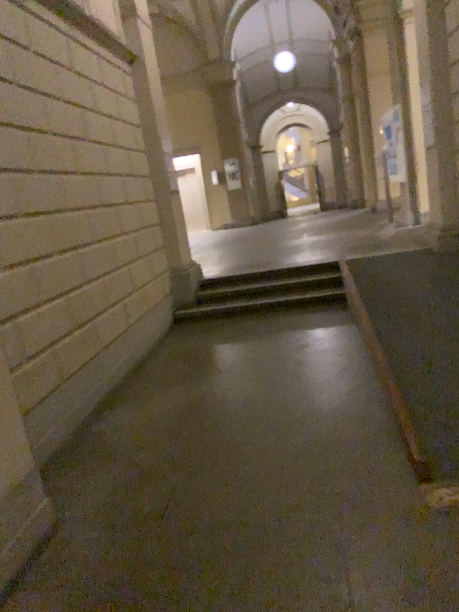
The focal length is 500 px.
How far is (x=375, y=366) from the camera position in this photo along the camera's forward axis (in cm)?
342

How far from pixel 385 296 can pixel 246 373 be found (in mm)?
1633

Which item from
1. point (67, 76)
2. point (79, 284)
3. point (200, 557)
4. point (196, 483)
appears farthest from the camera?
point (67, 76)

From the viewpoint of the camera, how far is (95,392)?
3730 mm

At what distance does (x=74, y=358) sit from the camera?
11.4 feet

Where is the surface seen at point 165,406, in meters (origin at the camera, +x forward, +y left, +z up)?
(3.58, 0.45, -0.77)

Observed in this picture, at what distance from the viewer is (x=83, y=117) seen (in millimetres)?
4164

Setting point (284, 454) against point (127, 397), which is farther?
point (127, 397)

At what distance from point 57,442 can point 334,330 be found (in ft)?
8.88

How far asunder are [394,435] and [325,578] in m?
1.08

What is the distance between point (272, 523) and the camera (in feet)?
7.02

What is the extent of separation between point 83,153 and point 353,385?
277 cm

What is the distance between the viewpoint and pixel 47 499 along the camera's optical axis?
239 centimetres

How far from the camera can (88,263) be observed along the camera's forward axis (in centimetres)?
391

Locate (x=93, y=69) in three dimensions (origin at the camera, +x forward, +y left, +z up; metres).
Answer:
(4.55, 1.23, 2.09)

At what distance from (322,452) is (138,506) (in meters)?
0.98

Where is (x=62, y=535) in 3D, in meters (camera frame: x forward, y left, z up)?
(2.28, 0.76, -1.07)

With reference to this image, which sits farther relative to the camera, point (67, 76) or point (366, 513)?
point (67, 76)

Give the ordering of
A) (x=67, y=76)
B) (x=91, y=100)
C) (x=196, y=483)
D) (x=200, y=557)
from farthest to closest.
(x=91, y=100) → (x=67, y=76) → (x=196, y=483) → (x=200, y=557)

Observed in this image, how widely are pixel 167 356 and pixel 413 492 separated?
2.91m

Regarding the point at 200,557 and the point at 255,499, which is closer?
the point at 200,557

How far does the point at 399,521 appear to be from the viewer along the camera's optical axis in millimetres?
2045

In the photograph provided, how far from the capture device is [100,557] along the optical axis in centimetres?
211
